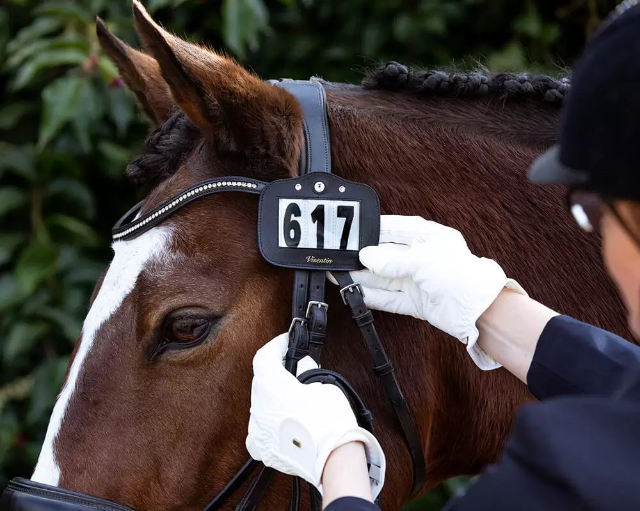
depth of the white riding glove @ [431, 279]
(Unit: cm) roughly 99 centimetres
quick check: the point at [599, 407] or the number holder @ [314, 222] closer to cam? the point at [599, 407]
Depth estimate for the point at [559, 259], please. (Unit: cm) roughly 108 centimetres
The point at [221, 107] is how far from the camera (cm)? roughly 101 centimetres
Give me the depth of the point at [339, 307]. (Unit: cm) roughly 103 centimetres
